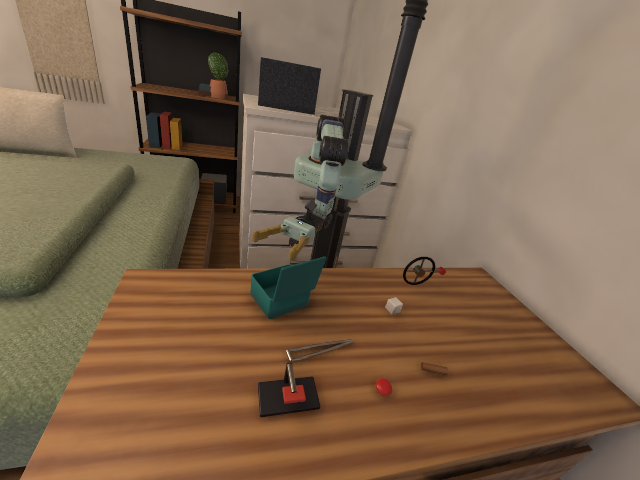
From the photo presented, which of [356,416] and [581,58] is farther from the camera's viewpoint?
[581,58]

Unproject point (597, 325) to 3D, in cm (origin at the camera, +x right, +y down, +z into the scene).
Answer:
(77.0, 23.7, 83.6)

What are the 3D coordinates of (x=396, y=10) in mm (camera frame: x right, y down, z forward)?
(489, -1467, 1928)

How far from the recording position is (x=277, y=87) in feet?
5.045

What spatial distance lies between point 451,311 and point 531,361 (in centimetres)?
23.2

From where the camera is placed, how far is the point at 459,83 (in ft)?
4.500

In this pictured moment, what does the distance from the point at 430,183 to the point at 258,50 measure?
2076 mm

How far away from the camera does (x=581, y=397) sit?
0.741 m

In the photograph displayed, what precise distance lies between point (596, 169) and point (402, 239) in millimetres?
1014

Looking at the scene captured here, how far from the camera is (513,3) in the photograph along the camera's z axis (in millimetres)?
1113

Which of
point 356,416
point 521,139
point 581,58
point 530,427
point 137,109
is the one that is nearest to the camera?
point 356,416

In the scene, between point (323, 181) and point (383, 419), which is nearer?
point (383, 419)

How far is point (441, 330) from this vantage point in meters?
0.865

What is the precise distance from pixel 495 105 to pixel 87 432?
152.8 centimetres

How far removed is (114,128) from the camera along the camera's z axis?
8.868ft

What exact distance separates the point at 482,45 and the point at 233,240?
2049 mm

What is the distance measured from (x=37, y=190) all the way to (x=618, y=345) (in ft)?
6.965

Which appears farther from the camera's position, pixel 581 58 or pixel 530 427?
pixel 581 58

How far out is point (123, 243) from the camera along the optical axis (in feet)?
3.972

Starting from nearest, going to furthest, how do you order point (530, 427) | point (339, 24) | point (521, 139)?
1. point (530, 427)
2. point (521, 139)
3. point (339, 24)

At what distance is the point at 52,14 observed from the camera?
7.324 ft

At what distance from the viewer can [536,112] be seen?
101.9 centimetres

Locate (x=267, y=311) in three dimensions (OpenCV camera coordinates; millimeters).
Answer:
(-136, 186, 782)
